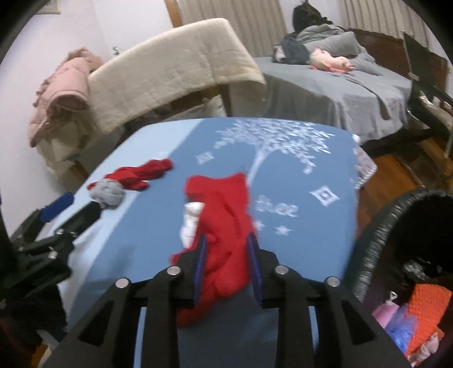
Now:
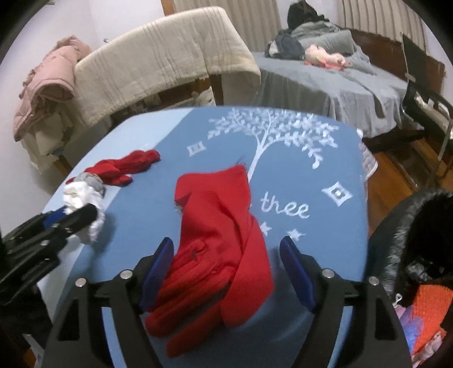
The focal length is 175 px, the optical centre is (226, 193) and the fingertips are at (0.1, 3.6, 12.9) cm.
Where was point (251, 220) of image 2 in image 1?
[247, 218]
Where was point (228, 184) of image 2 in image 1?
[231, 188]
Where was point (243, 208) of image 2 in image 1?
[242, 209]
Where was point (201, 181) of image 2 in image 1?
[209, 186]
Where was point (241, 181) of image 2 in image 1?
[241, 186]
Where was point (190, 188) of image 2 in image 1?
[199, 192]
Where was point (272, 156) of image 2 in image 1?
[270, 163]
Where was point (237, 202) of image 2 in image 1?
[238, 204]
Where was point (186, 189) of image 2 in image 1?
[195, 193]
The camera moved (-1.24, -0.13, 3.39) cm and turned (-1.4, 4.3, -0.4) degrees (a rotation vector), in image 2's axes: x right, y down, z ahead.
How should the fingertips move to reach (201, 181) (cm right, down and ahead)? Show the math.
In image 1: (209, 186)
Lens distortion: small
Without the rotation = (209, 186) rotated by (1.4, -4.3, 0.4) degrees = (196, 181)
Parallax in x = 196 - 201 = -5 px, too small to triangulate
Estimated depth ≈ 17.1 cm
Right of the camera = (x - centre x) * depth / focal length = (201 - 226) * 17.1 / 175 = -2.4 cm
Down from the camera = (y - centre y) * depth / focal length = (181 - 193) * 17.1 / 175 = -1.2 cm
Offset = (right, down, depth) - fingertips = (-2.4, -1.2, 17.1) - (0.1, 3.6, 12.9) = (-2.5, -4.8, 4.2) cm
Between the fingers? no
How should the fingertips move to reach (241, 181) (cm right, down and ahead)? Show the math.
In image 1: (241, 186)
Lens distortion: small
Without the rotation = (241, 186) rotated by (1.4, -4.3, 0.4) degrees = (228, 182)
Parallax in x = 228 - 241 = -13 px
Pixels from centre = 228 - 226 = 2 px
Depth = (focal length * move right - pixels from centre * move ahead) / parallax = (175 * (-1.24) - 2 * 3.39) / (-13) = (-217 - 6.78) / (-13) = -223.78 / (-13) = 17.2 cm
Right of the camera = (x - centre x) * depth / focal length = (241 - 226) * 17.2 / 175 = 1.5 cm
Down from the camera = (y - centre y) * depth / focal length = (181 - 193) * 17.2 / 175 = -1.2 cm
Offset = (right, down, depth) - fingertips = (1.5, -1.2, 17.2) - (0.1, 3.6, 12.9) = (1.4, -4.8, 4.3) cm
Between the fingers? no
